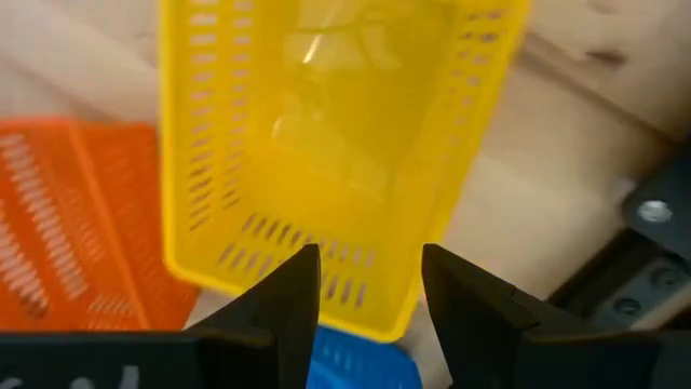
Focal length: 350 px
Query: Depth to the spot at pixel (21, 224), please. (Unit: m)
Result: approximately 0.221 m
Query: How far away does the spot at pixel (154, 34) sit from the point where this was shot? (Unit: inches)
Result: approximately 7.2 in
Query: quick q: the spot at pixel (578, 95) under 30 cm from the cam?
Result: yep
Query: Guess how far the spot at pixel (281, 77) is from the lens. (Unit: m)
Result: approximately 0.175 m
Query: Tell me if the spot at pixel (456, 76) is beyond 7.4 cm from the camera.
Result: yep
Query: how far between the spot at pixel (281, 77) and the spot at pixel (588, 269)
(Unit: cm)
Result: approximately 18.6 cm
